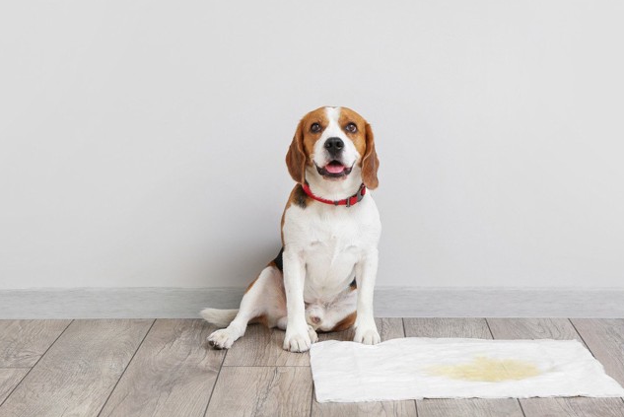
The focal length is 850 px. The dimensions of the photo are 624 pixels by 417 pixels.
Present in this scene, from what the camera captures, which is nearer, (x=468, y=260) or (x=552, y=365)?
(x=552, y=365)

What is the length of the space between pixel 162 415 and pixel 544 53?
1.89 metres

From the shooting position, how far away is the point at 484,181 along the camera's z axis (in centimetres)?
324

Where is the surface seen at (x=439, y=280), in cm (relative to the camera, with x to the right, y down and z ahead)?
(49, 28, 331)

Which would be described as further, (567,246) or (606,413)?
(567,246)

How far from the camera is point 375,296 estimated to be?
3.31 m

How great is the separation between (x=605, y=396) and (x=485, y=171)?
105cm

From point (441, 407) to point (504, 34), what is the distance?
1.46m

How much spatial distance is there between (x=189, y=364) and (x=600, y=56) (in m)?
1.86

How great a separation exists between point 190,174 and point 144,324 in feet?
1.96

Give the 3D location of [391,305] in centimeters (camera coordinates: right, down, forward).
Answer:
(31, 38, 331)

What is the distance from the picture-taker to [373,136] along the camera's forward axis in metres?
2.94

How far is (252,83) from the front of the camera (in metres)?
3.20

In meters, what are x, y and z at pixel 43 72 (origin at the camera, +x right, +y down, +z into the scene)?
(-1.02, -0.52, 3.22)

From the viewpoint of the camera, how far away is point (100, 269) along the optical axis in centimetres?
333

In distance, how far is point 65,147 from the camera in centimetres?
326

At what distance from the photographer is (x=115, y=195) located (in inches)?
129

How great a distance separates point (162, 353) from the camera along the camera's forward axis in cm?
289

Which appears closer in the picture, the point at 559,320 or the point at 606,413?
the point at 606,413

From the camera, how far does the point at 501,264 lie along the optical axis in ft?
10.8

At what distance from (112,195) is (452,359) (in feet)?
4.72
